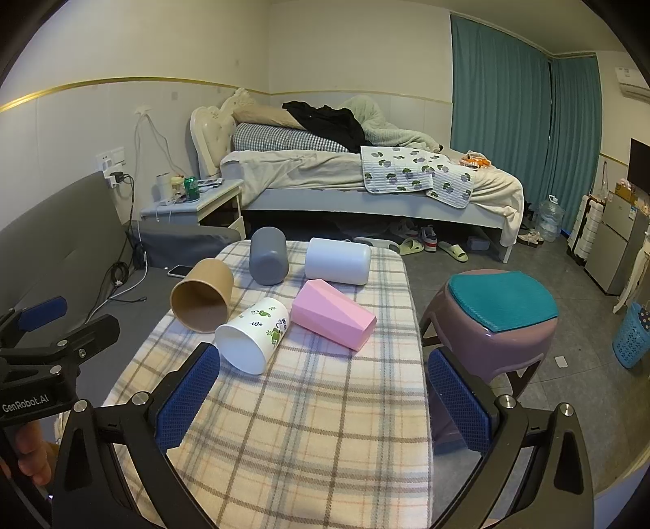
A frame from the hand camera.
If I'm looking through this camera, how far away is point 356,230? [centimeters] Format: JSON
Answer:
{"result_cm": 178.4}
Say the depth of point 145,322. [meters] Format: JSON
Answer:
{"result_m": 0.601}
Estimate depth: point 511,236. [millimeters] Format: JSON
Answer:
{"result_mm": 1288}
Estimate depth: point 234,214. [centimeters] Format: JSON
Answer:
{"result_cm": 143.8}
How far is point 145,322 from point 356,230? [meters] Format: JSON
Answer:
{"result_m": 1.482}
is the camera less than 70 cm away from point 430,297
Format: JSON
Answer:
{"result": false}
